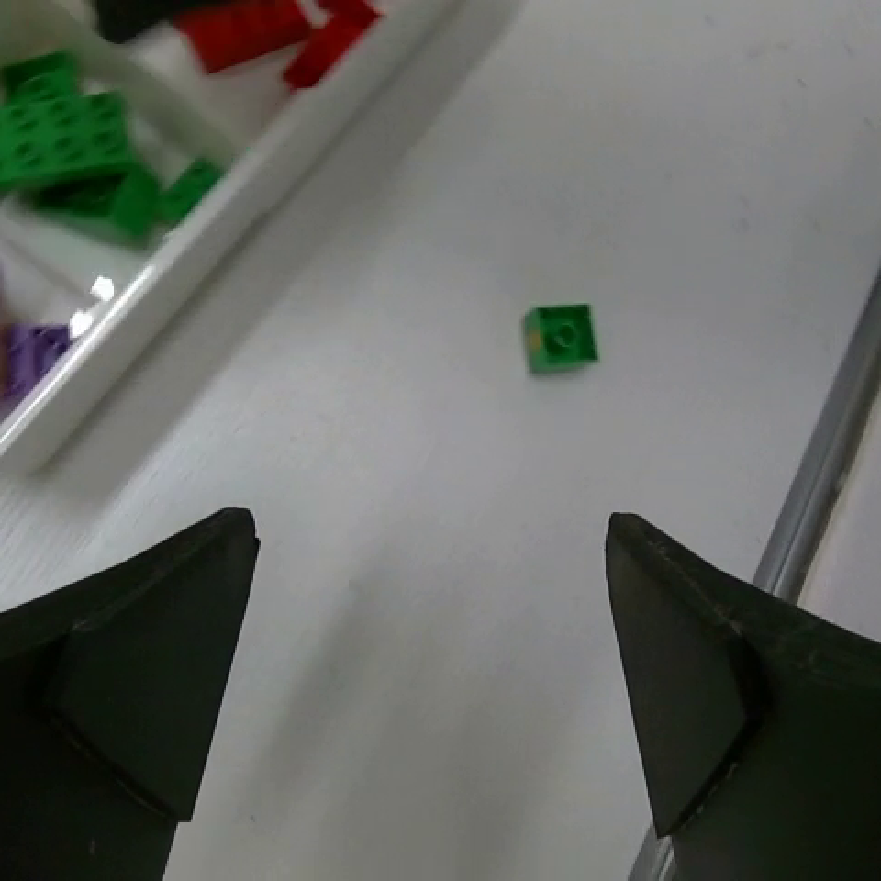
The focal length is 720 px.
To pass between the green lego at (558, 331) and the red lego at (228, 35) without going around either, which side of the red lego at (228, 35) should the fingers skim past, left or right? right
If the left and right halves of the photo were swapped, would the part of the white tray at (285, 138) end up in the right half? yes
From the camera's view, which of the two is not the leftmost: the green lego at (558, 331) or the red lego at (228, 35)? the green lego
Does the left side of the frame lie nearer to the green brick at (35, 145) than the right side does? yes
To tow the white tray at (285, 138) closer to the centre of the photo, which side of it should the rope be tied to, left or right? right
